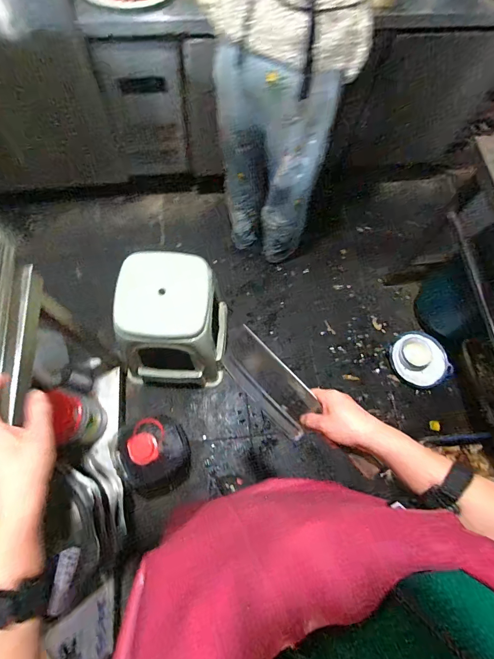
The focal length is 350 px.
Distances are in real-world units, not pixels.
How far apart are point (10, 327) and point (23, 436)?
1.238ft

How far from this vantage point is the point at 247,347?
1.60 metres

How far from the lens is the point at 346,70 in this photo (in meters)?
0.88

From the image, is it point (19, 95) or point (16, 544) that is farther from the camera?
point (19, 95)

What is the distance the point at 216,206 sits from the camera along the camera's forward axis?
1.75 meters

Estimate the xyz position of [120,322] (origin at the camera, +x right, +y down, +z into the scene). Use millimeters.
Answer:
(-383, -21, 1057)

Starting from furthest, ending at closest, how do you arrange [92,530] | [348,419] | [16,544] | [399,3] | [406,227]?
[406,227] → [399,3] → [92,530] → [348,419] → [16,544]

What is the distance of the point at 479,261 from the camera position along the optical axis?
3.613 feet

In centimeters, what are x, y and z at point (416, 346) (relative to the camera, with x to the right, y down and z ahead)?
(72.3, 7.2, 152.5)

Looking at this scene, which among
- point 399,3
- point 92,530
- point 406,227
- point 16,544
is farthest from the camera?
point 406,227

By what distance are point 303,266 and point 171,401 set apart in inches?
33.92

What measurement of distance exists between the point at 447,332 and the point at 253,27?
4.345 feet

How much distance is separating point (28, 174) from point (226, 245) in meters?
0.89

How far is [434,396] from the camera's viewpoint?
148.6cm

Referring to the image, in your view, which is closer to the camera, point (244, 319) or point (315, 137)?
point (315, 137)

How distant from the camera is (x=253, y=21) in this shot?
786 millimetres

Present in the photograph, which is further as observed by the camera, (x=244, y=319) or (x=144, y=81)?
(x=244, y=319)

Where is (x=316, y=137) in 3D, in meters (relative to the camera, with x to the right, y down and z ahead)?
(0.197, -0.543, 1.020)

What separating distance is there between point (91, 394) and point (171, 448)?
37.0 centimetres

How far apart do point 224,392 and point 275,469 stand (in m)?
0.36

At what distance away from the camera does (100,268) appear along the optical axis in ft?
5.61

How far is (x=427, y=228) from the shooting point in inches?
59.62

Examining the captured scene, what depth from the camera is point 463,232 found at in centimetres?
114.1
